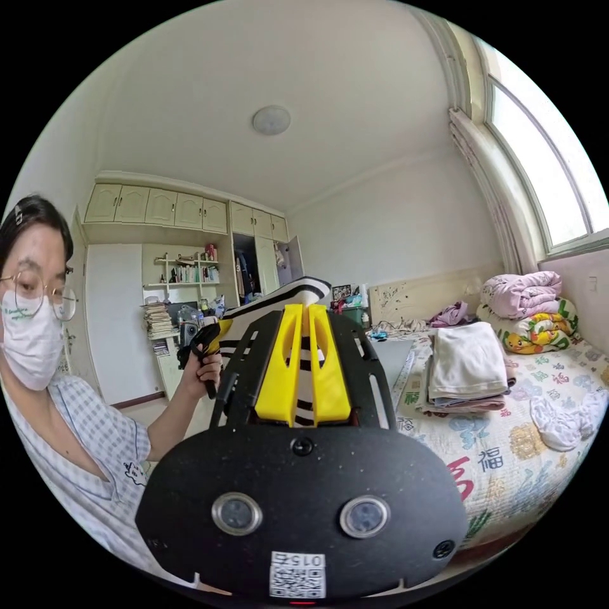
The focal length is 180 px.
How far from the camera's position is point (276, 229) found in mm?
3675

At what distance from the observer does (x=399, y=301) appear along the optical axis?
2619 millimetres

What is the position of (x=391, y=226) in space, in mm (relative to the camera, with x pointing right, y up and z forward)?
(1480, 1366, 2650)

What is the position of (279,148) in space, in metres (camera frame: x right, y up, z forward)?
(-0.364, 2.392, 2.049)

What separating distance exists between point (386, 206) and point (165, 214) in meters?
3.627

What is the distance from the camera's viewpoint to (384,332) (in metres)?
2.275

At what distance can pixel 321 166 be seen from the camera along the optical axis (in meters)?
2.579

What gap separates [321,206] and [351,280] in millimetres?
1710

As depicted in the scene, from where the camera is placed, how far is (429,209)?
7.280 ft

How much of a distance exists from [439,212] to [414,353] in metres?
2.358

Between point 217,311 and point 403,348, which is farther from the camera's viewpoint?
point 217,311

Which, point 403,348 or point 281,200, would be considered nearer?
point 403,348

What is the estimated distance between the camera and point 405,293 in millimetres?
2574

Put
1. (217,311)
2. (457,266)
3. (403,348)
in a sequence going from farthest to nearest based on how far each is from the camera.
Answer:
(217,311), (457,266), (403,348)

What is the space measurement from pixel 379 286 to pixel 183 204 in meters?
3.543

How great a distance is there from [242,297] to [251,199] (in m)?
2.015

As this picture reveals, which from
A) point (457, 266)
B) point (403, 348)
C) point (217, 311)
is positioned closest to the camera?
point (403, 348)

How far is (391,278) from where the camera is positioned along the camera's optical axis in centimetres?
272.4

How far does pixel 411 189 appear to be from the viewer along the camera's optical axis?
91.79 inches

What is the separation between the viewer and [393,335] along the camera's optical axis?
7.093 ft

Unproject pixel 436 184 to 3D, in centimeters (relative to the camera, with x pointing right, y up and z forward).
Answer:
(218.7, 202.2, 205.2)

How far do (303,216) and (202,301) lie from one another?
8.940ft

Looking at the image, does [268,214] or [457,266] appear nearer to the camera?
[457,266]
